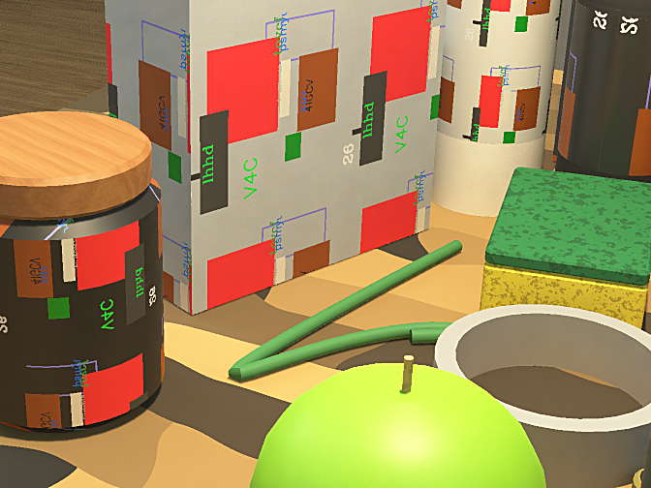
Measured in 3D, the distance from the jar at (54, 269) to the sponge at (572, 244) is 22.0 cm.
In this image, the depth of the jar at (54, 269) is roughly 41.0 cm.
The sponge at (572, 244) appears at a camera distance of 51.5 cm.
